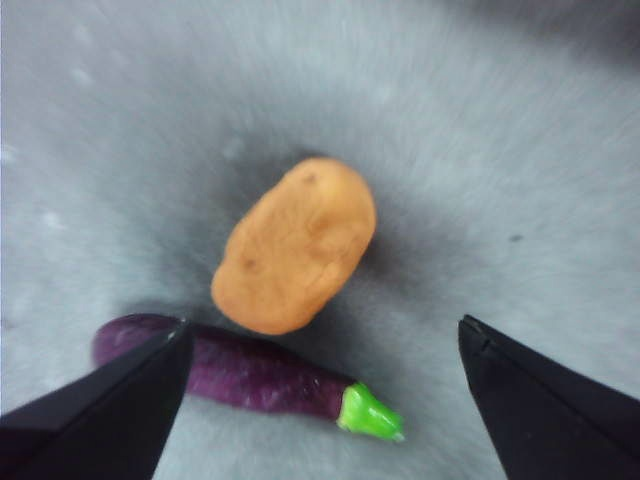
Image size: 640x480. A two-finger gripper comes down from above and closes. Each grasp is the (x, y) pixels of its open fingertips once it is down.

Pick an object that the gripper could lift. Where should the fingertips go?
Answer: [[254, 202], [358, 303]]

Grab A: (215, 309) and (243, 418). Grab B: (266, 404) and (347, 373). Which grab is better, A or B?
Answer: A

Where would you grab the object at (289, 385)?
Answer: [[283, 429], [328, 348]]

